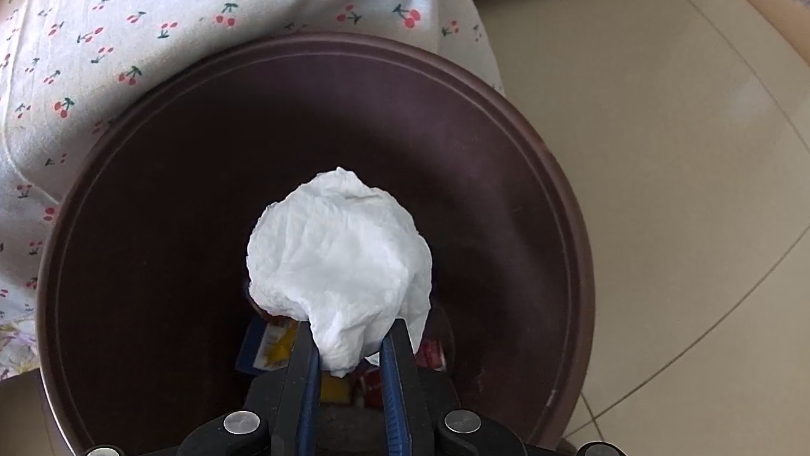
Question: In this picture, how far from the camera is the crumpled white tissue, in cm? A rough figure will do. Format: JSON
Answer: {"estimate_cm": 12}

Question: In this image, is the crumpled white tissue narrower than 10 centimeters? Format: JSON
Answer: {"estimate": true}

Question: Distance of the brown bin from the lens, in cm? A rough figure will do. Format: JSON
Answer: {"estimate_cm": 17}

